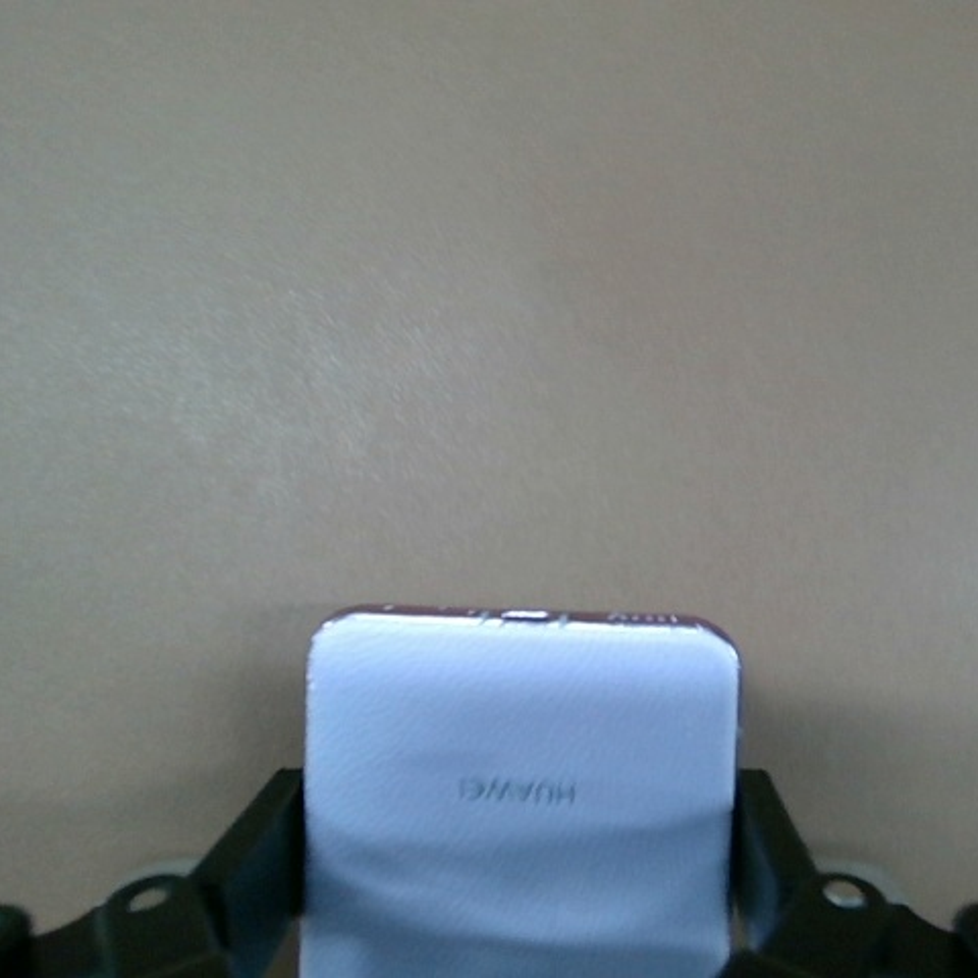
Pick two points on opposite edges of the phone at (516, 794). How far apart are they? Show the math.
Actual span ~ 7.1 cm
Edges: (307, 790), (733, 799)
Span in pixels = sqrt((733 - 307)**2 + (799 - 790)**2) = 426 px
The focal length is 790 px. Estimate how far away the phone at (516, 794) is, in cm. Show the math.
Depth = focal length * actual span / span in pixels = 790 * 7.1 / 426 = 13.2 cm
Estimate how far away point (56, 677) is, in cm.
15.2
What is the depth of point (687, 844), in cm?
13.0
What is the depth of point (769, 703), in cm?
16.5
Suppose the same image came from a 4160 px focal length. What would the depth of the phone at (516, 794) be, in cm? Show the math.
Depth = focal length * actual span / span in pixels = 4160 * 7.1 / 426 = 69.3 cm
